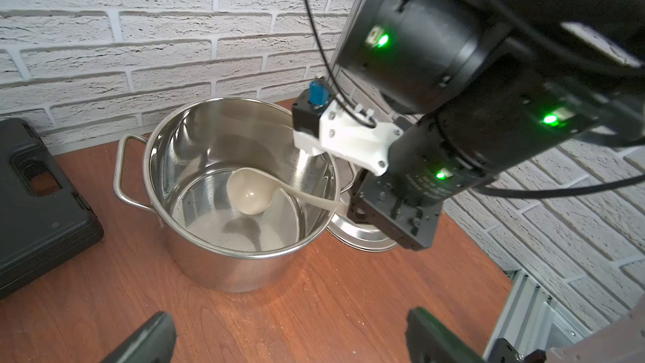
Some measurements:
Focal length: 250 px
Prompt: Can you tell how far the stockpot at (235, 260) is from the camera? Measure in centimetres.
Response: About 27.7 centimeters

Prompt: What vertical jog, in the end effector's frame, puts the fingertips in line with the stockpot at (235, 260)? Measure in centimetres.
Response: Down: 11.4 centimeters

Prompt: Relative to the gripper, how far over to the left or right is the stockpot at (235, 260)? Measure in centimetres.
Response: Left: 6.4 centimeters

